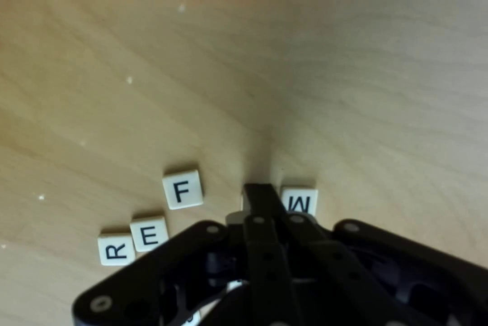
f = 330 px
The small white square letter tile at (115, 243) is roughly 1.9 centimetres across.
